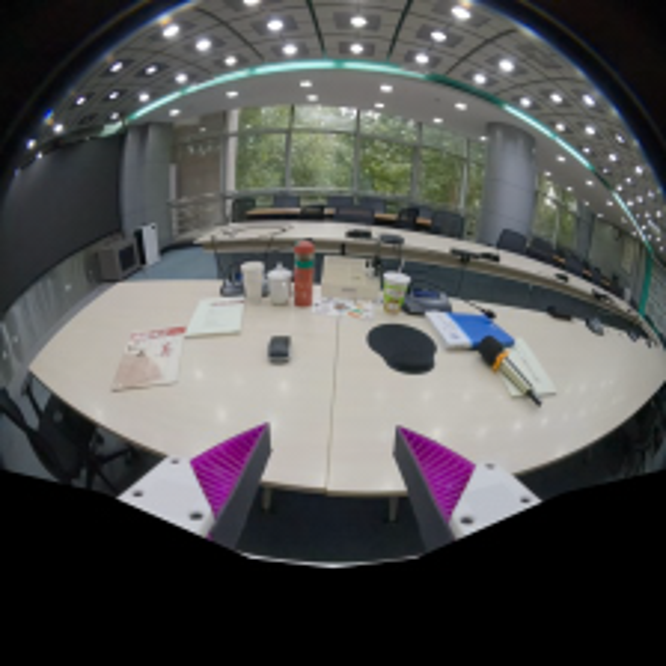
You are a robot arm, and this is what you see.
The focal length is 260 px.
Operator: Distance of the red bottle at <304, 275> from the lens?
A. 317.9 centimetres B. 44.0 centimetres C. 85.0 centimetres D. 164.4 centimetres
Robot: C.
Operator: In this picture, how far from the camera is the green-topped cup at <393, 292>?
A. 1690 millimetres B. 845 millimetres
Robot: B.
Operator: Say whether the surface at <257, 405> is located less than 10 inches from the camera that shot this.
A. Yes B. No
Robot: B.
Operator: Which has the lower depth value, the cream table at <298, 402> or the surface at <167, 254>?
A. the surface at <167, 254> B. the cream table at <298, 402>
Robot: B.
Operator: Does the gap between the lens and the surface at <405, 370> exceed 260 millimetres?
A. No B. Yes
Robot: B.
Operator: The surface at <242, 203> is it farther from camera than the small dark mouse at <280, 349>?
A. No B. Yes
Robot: B.
